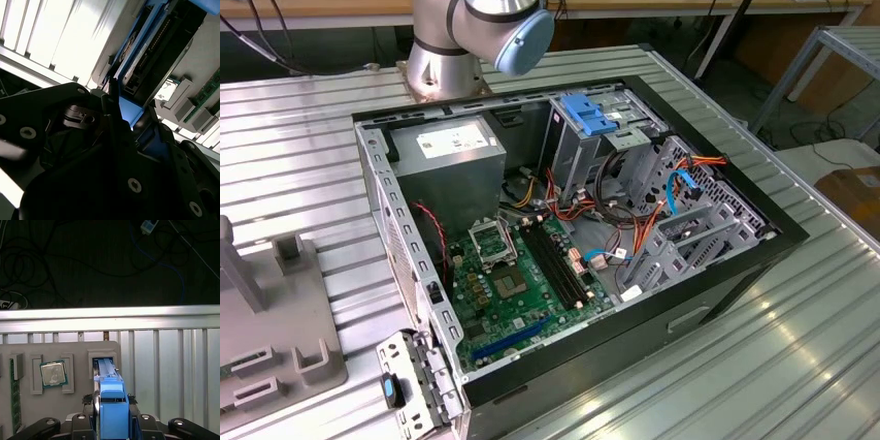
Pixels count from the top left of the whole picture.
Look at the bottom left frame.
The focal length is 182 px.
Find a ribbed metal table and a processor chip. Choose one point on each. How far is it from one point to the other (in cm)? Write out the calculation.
Ribbed metal table: at (179, 358), depth ~ 29.0 cm
Processor chip: at (53, 373), depth ~ 26.4 cm
Gap in the image plane ~ 19.7 cm
Depth gap = 29.0 - 26.4 = 2.6 cm
Straight-line distance = sqrt(gap in the image plane**2 + depth gap**2) = sqrt(19.7**2 + 2.6**2) = 19.9 cm
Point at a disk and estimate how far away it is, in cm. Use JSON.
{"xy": [105, 367], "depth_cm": 19.2}
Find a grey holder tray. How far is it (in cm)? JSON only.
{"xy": [4, 350], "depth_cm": 27.2}
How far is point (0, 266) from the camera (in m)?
1.105
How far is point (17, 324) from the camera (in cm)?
28.2
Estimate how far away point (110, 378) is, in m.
0.154
